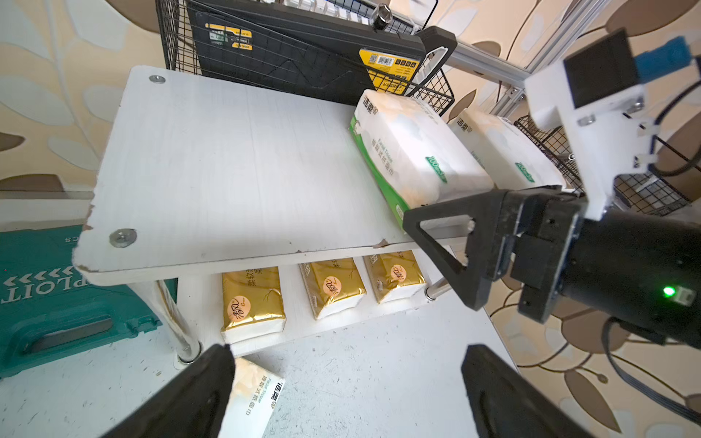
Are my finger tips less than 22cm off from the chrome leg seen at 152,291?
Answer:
Yep.
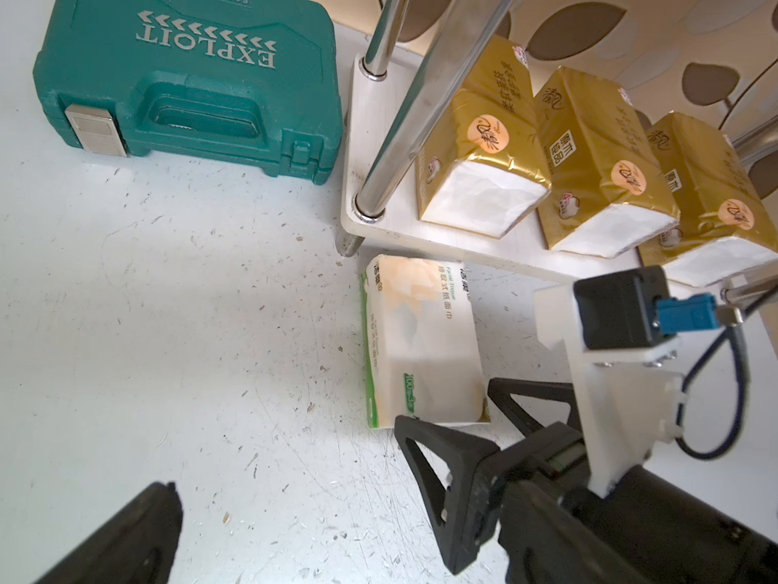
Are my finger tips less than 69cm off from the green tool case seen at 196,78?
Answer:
Yep.
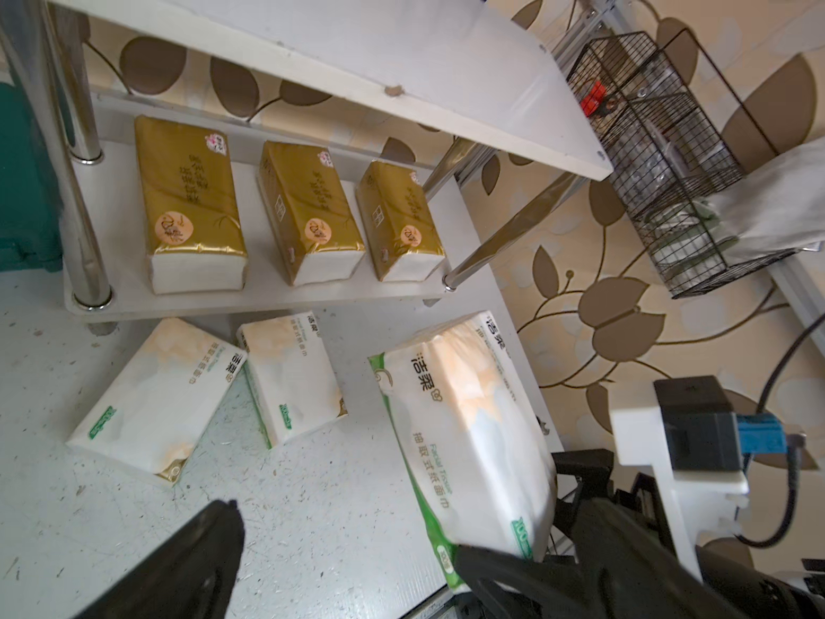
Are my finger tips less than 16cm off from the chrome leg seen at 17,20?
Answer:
Nope.
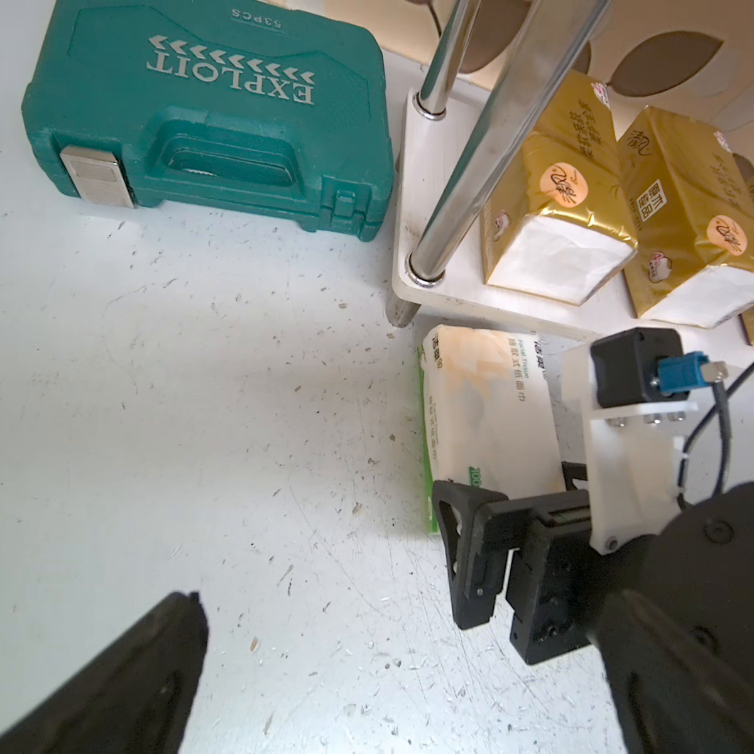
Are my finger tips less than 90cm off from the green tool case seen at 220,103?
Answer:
Yep.
